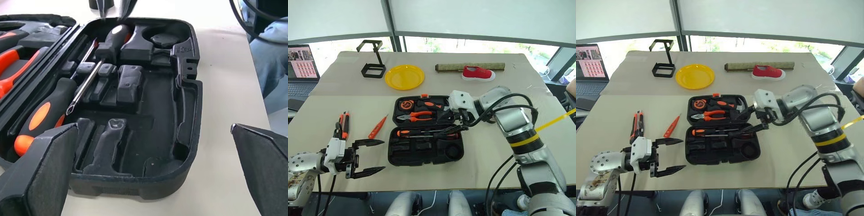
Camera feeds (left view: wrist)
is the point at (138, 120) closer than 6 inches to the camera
nope
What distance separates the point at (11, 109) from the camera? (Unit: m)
Roughly 0.179 meters from the viewpoint.
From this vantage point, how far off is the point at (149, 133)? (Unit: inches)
7.1 inches, roughly.
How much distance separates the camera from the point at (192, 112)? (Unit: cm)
I'd say 17.2 centimeters.
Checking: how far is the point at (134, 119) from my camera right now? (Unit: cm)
Roughly 19.3 centimeters from the viewpoint.
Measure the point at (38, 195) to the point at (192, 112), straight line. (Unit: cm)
I'd say 13.1 centimeters.
